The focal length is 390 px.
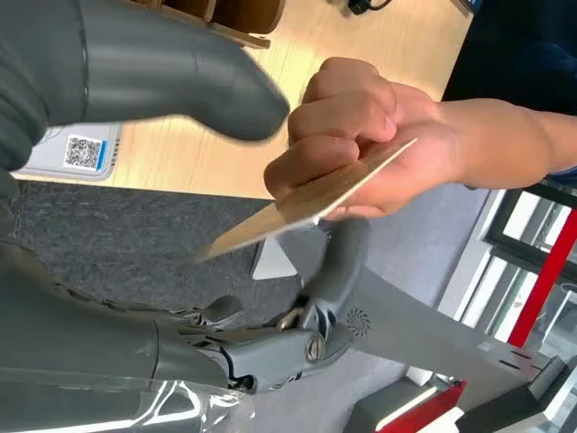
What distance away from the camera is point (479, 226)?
10.109 ft

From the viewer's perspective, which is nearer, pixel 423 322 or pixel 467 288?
pixel 423 322

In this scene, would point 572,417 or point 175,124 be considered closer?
point 175,124

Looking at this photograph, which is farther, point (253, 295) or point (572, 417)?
point (572, 417)

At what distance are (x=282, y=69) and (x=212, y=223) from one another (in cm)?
105.1

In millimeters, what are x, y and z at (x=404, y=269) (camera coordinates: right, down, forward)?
(753, 345, 2557)

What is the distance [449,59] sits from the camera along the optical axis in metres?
0.515

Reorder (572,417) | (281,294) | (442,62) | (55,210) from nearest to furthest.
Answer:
1. (442,62)
2. (55,210)
3. (281,294)
4. (572,417)

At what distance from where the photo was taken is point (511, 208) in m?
3.054

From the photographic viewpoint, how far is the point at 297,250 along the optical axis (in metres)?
1.449

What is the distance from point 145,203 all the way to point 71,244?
0.771 feet

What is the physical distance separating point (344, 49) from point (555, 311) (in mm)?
3296

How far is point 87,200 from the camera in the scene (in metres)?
1.039

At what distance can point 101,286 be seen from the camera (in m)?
1.196

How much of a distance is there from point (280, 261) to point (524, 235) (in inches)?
94.68

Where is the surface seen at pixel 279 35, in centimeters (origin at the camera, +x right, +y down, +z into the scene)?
(-0.8, -15.5, 33.3)

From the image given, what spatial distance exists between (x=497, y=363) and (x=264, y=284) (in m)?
0.985

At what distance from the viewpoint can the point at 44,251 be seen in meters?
1.032

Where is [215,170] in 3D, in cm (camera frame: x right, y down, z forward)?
(-6.6, -4.1, 34.5)

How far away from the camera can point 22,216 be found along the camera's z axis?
37.43 inches

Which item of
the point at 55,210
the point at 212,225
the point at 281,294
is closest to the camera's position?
the point at 55,210

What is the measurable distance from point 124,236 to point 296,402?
5.958ft

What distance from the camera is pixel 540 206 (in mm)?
3087
